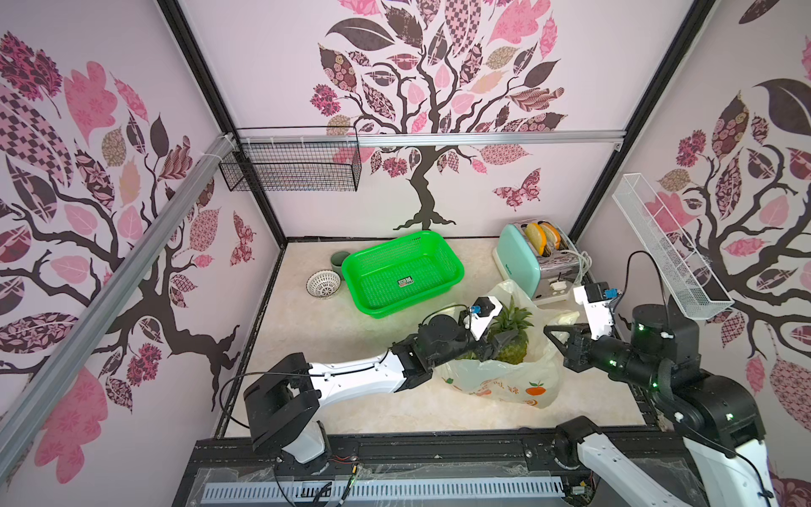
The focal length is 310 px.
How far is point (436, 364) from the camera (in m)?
0.61
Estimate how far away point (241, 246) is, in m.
1.00
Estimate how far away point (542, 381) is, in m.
0.67
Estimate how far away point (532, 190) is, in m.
1.12
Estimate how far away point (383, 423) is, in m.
0.81
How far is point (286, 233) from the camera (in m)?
1.27
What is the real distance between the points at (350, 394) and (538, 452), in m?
0.53
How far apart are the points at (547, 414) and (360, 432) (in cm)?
49.8
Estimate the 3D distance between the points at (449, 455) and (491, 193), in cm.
84.7
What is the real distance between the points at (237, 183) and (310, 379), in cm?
71.0
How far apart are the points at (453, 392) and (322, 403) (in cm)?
48.2
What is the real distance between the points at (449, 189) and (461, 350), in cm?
67.1
